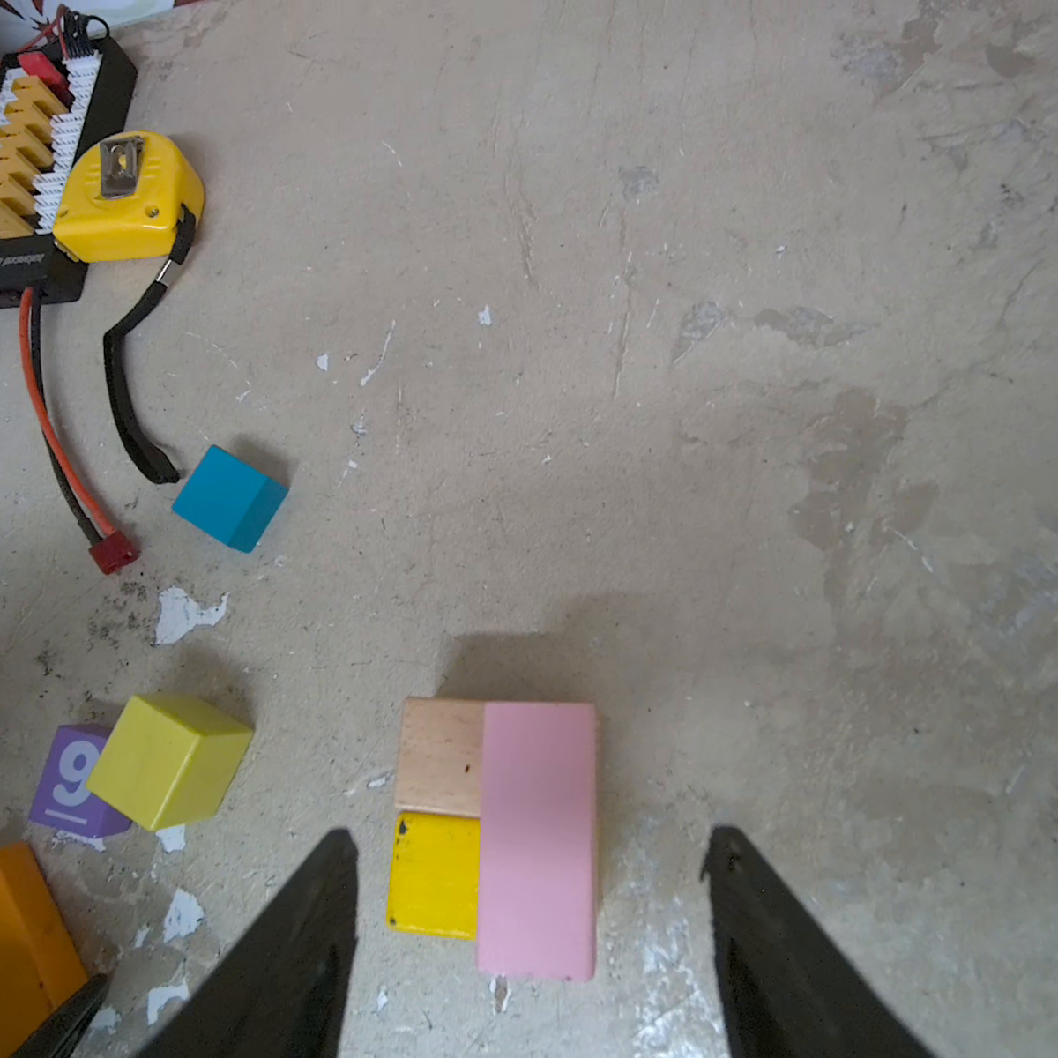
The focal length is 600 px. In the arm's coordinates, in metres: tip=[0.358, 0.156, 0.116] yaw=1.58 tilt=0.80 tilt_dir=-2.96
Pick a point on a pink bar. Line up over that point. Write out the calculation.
Pink bar: at (537, 839)
Where the gripper would land: (563, 818)
Offset right in the image ~ -0.007 m
Offset up in the image ~ -0.005 m
Image right, in the arm's axes = (cos(yaw), sin(yaw)) = (cos(1.58), sin(1.58)) = (-0.009, 1.000)
Image up, in the arm's axes = (-sin(yaw), cos(yaw)) = (-1.000, -0.009)
Move = offset right * image right + offset up * image up = -0.007 * (-0.009, 1.000) + (-0.005) * (-1.000, -0.009) = (0.005, -0.007) m
New position = tip + move = (0.358, 0.156) + (0.005, -0.007) = (0.363, 0.149) m
Distance to move = sqrt(0.005**2 + (-0.007)**2) = 0.009 m
Lined up before moving (within 0.02 m)? 0.009 < 0.02, so yes
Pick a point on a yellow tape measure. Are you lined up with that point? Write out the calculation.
Yellow tape measure: at (127, 196)
Where the gripper would land: (563, 818)
Offset right in the image ~ -0.193 m
Offset up in the image ~ 0.234 m
Image right, in the arm's axes = (cos(yaw), sin(yaw)) = (cos(1.58), sin(1.58)) = (-0.009, 1.000)
Image up, in the arm's axes = (-sin(yaw), cos(yaw)) = (-1.000, -0.009)
Move = offset right * image right + offset up * image up = -0.193 * (-0.009, 1.000) + 0.234 * (-1.000, -0.009) = (-0.232, -0.195) m
New position = tip + move = (0.358, 0.156) + (-0.232, -0.195) = (0.126, -0.039) m
Distance to move = sqrt((-0.232)**2 + (-0.195)**2) = 0.303 m
Lined up (within 0.02 m)? 0.303 >= 0.02, so no
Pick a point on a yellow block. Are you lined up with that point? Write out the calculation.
Yellow block: at (435, 875)
Where the gripper would land: (563, 818)
Offset right in the image ~ -0.038 m
Offset up in the image ~ -0.016 m
Image right, in the arm's axes = (cos(yaw), sin(yaw)) = (cos(1.58), sin(1.58)) = (-0.009, 1.000)
Image up, in the arm's axes = (-sin(yaw), cos(yaw)) = (-1.000, -0.009)
Move = offset right * image right + offset up * image up = -0.038 * (-0.009, 1.000) + (-0.016) * (-1.000, -0.009) = (0.016, -0.038) m
New position = tip + move = (0.358, 0.156) + (0.016, -0.038) = (0.374, 0.118) m
Distance to move = sqrt(0.016**2 + (-0.038)**2) = 0.041 m
Lined up (within 0.02 m)? 0.041 >= 0.02, so no
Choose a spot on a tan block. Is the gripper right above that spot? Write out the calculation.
Tan block: at (440, 756)
Where the gripper would land: (563, 818)
Offset right in the image ~ -0.038 m
Offset up in the image ~ 0.013 m
Image right, in the arm's axes = (cos(yaw), sin(yaw)) = (cos(1.58), sin(1.58)) = (-0.009, 1.000)
Image up, in the arm's axes = (-sin(yaw), cos(yaw)) = (-1.000, -0.009)
Move = offset right * image right + offset up * image up = -0.038 * (-0.009, 1.000) + 0.013 * (-1.000, -0.009) = (-0.013, -0.038) m
New position = tip + move = (0.358, 0.156) + (-0.013, -0.038) = (0.345, 0.118) m
Distance to move = sqrt((-0.013)**2 + (-0.038)**2) = 0.040 m
Lined up (within 0.02 m)? 0.040 >= 0.02, so no
